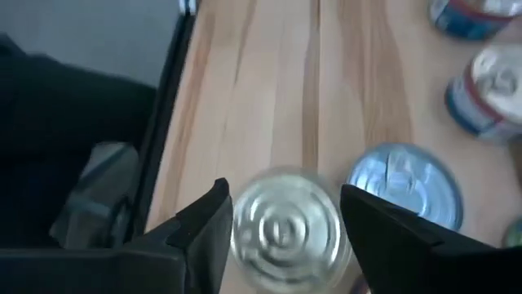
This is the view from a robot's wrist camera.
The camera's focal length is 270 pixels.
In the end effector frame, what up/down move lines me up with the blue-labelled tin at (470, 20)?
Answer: 3.3 inches up.
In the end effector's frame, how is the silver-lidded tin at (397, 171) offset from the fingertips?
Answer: It's 3.6 inches right, 1.3 inches down and 3.5 inches forward.
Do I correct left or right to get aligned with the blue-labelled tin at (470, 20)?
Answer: Confirmed: right.
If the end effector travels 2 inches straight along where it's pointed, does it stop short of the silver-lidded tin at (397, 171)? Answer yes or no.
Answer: yes
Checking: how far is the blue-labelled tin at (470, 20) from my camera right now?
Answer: 10.7 inches.
